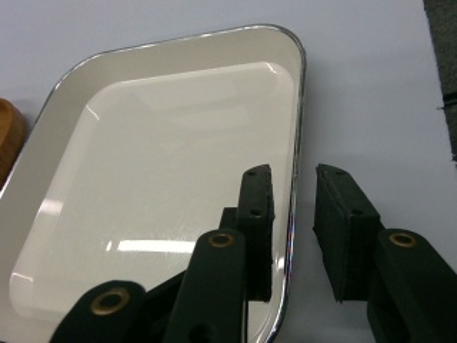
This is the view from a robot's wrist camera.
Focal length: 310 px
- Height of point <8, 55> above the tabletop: 0.0 inches
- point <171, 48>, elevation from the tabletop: 0.7 inches
